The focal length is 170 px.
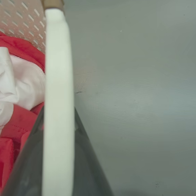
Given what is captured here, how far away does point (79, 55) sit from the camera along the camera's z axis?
0.371m

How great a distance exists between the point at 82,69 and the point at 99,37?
0.258 feet

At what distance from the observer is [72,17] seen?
386mm

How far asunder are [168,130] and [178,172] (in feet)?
0.250

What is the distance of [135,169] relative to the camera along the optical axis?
0.337m

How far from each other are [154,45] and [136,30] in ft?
0.156

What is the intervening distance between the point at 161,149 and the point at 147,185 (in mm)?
72

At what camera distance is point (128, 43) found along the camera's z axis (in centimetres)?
37.0

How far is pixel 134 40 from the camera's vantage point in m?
0.370

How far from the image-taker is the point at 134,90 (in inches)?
14.07

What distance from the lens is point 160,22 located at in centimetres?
37.0

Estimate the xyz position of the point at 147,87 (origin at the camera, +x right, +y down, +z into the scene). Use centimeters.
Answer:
(9.4, -2.0, 35.6)

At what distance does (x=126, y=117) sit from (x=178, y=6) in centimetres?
24.2

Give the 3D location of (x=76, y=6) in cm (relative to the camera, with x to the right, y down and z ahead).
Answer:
(-4.9, -20.7, 38.8)

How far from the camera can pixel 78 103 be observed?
0.361 metres

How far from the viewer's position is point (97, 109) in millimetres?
358

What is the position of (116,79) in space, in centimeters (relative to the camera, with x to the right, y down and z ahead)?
(3.7, -3.8, 36.3)

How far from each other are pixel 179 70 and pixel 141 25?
11.7cm
